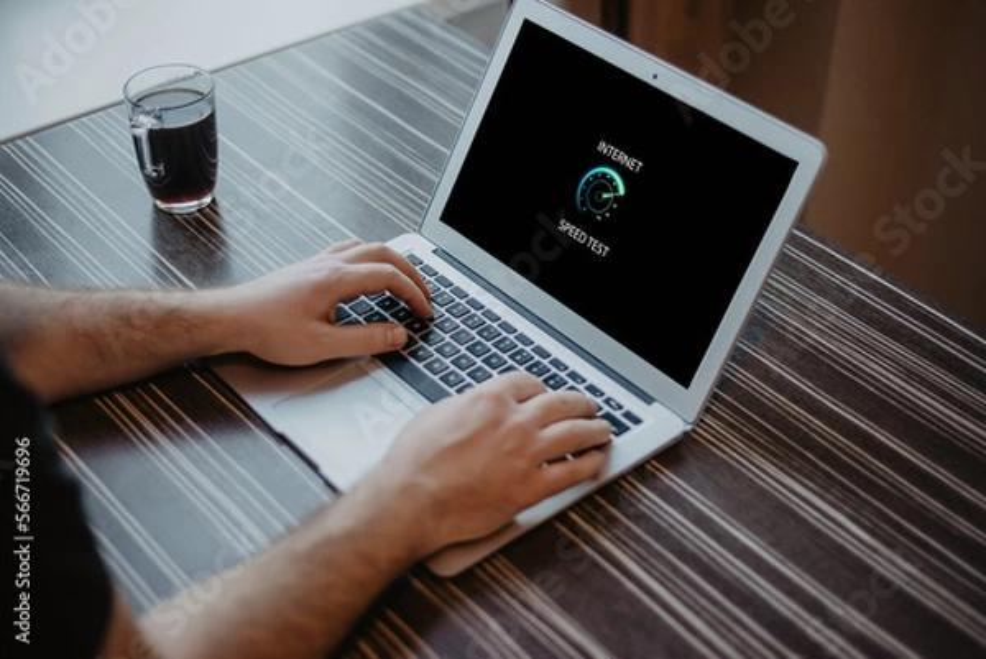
[request] I'd like to know the distance between the laptop hinge located at (x=546, y=327) and the glass of dark drink located at (x=175, y=133).
[reply] 13.6 inches
[request] More than 5 inches wide: is that true of the glass of dark drink? Yes or no?
[reply] no
[request] Estimate the laptop trackpad's real width, not how big it looks in the image.
[reply] 3.4 inches
[request] How long is the glass of dark drink at its longest point?
[reply] 4.8 inches
[request] Quick one: depth of the laptop screen?
[reply] 45.7 inches
